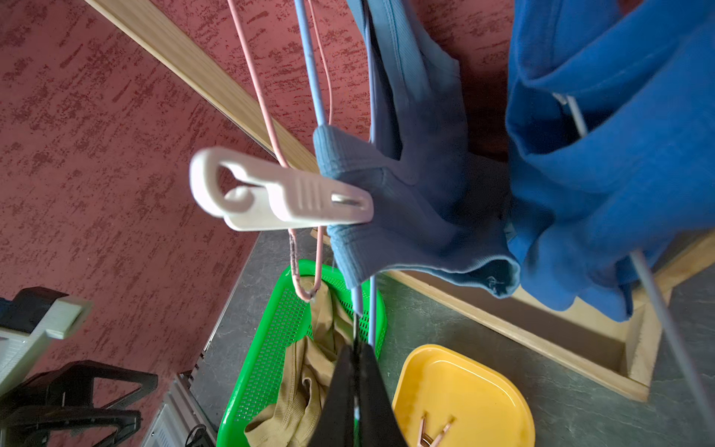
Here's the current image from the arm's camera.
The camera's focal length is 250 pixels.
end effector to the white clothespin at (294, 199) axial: 0.4 inches.
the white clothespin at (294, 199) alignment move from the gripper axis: Left: 0.8 inches, up: 2.3 inches.
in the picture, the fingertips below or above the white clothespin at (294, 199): Below.
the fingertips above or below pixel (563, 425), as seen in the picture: Above.
